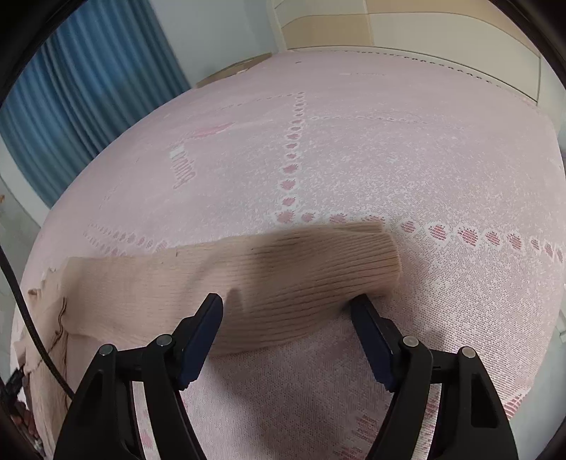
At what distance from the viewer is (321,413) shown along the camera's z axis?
8.1cm

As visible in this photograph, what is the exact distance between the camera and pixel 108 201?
12.51 inches

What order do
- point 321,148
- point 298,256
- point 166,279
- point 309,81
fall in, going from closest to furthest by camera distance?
point 298,256, point 166,279, point 321,148, point 309,81

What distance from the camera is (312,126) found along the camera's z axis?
0.817 feet

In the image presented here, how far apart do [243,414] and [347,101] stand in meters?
0.391

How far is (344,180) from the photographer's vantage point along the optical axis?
172 millimetres

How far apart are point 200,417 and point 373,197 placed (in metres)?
0.188

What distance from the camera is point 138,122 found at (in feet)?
3.189

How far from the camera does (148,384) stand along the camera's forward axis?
47mm

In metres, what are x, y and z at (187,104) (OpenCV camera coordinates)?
(-0.378, -0.521, 0.641)

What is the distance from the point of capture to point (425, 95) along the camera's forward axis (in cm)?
26.5

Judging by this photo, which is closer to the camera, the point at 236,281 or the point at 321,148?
the point at 236,281

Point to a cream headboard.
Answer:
(424,25)

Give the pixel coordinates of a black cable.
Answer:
(25,311)

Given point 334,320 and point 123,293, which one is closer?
point 334,320

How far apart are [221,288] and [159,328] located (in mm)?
59

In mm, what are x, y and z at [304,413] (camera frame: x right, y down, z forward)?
(8, 83, 83)

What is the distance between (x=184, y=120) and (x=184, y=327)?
58.5cm

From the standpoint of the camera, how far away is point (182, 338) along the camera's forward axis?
0.074 meters
